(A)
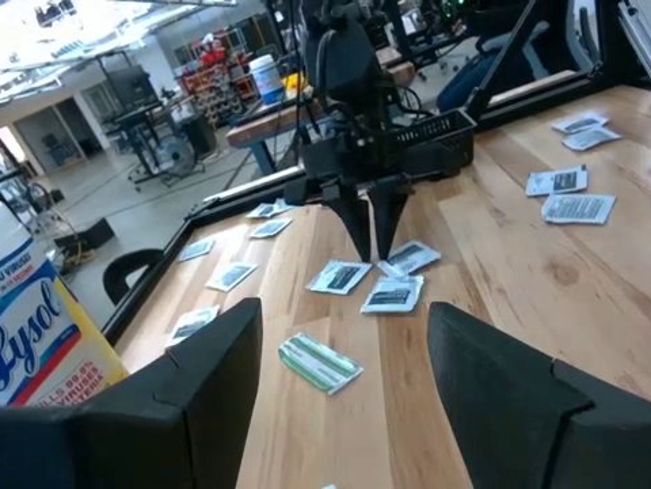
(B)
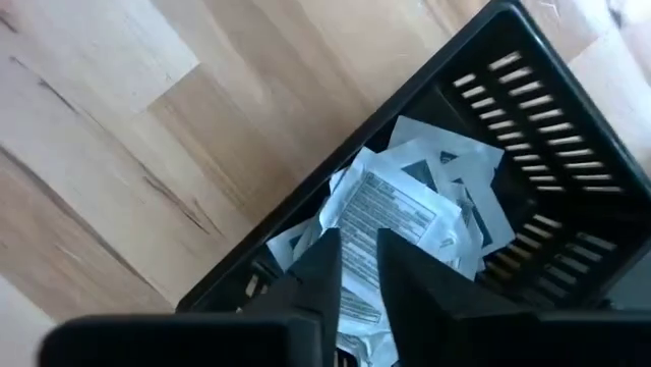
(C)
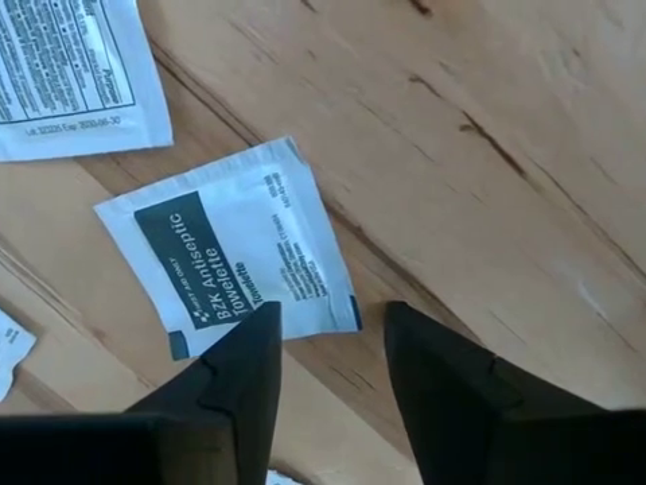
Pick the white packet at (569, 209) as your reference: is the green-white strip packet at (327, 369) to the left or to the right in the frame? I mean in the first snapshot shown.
left
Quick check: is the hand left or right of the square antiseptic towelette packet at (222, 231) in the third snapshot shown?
right
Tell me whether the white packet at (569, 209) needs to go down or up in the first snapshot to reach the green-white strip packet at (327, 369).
down
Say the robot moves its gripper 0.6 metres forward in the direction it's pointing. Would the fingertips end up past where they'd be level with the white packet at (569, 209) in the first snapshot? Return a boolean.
True
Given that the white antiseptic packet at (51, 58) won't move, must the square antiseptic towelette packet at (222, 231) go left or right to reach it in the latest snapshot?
left
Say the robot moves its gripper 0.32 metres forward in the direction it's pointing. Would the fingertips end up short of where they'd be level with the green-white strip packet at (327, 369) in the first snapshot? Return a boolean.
False
